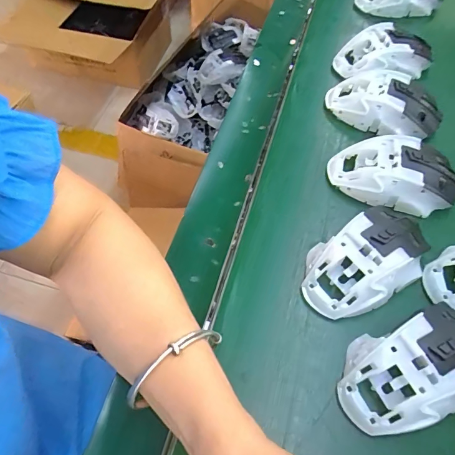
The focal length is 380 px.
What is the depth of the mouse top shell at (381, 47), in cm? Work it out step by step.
Edge pixels: (333, 58), (432, 58)
Actual span ≈ 11.6 cm
Span in the image = 432 - 333 = 99 px
Depth = focal length * actual span / span in the image = 380 * 11.6 / 99 = 44.5 cm
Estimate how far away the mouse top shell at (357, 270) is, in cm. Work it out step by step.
Edge pixels: (308, 304), (418, 224)
Actual span ≈ 10.8 cm
Span in the image = sqrt((418 - 308)^2 + (304 - 224)^2) = 136 px
Depth = focal length * actual span / span in the image = 380 * 10.8 / 136 = 30.2 cm
